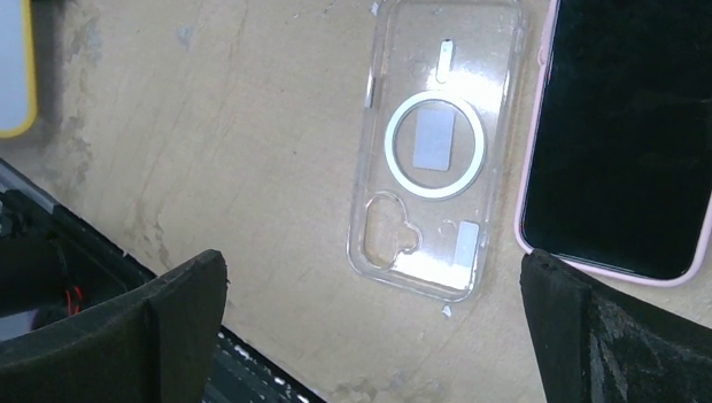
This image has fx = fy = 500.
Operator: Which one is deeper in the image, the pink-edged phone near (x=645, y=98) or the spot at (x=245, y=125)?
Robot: The spot at (x=245, y=125)
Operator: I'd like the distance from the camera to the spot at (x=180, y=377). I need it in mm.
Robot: 115 mm
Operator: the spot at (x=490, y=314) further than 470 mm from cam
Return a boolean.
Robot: False
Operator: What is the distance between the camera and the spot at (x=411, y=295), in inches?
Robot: 10.7 in
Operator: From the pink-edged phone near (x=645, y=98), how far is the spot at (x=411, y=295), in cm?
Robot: 14.8 cm
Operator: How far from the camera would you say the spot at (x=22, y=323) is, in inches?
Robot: 17.7 in
